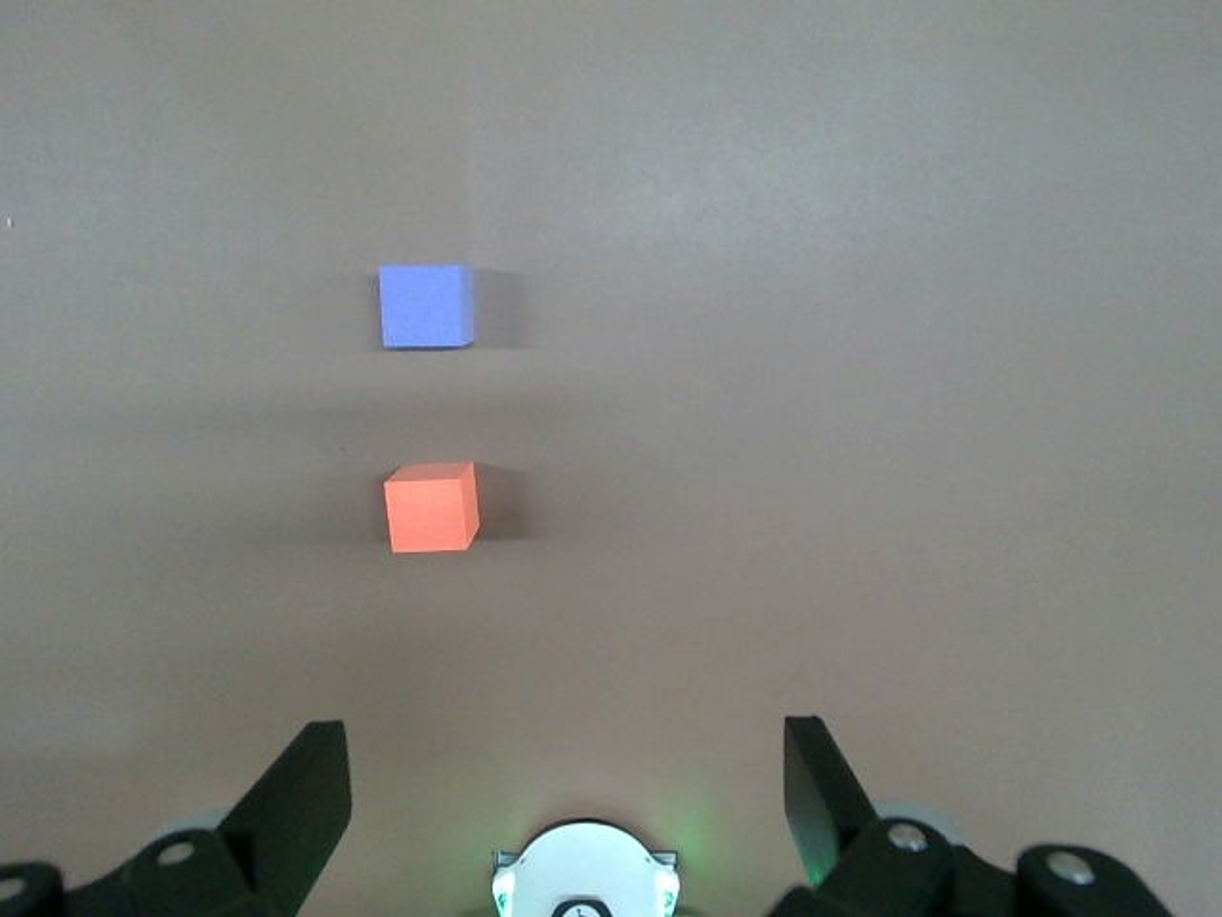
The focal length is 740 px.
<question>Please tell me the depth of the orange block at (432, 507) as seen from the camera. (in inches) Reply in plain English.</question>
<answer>Measured from the camera, the orange block at (432, 507) is 23.4 inches away.</answer>
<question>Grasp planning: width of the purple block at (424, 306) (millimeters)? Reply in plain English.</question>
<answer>The real width of the purple block at (424, 306) is roughly 70 millimeters.</answer>
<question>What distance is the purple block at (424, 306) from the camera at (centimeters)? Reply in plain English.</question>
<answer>The purple block at (424, 306) lies at roughly 56.0 centimeters from the camera.</answer>
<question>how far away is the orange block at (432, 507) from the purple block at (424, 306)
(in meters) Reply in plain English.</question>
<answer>The straight-line distance between the purple block at (424, 306) and the orange block at (432, 507) is 0.158 meters.</answer>
